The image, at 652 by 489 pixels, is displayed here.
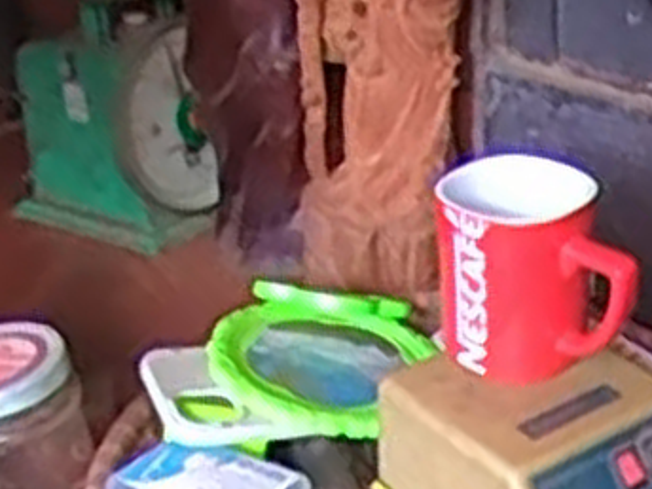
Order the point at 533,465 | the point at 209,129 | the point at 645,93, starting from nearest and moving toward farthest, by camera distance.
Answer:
the point at 533,465 → the point at 645,93 → the point at 209,129

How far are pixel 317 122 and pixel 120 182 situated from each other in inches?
8.10

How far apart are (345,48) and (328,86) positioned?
43 millimetres

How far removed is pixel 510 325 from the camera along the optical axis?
2.301 feet

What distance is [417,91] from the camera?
84.7 cm

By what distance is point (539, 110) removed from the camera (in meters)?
0.870

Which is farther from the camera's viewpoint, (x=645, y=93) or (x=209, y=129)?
(x=209, y=129)

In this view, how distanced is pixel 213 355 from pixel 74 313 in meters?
0.186

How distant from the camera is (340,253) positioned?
90.3cm

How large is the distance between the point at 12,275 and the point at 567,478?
0.587 metres

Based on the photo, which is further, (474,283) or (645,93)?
(645,93)

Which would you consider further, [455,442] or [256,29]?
[256,29]

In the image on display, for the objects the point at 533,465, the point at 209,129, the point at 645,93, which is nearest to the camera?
the point at 533,465

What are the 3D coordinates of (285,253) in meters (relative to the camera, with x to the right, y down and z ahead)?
(-0.027, 0.006, 0.984)

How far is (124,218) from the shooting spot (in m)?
1.059

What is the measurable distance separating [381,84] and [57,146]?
29.4 cm

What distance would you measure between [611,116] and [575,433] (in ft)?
0.780

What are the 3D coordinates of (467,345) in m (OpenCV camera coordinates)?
(0.070, 0.050, 0.716)

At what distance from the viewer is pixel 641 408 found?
2.246ft

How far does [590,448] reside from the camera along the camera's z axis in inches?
26.21

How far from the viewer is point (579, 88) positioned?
857mm

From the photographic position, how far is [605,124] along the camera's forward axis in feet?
2.733

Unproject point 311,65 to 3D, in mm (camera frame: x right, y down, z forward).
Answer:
(-9, -108, 881)
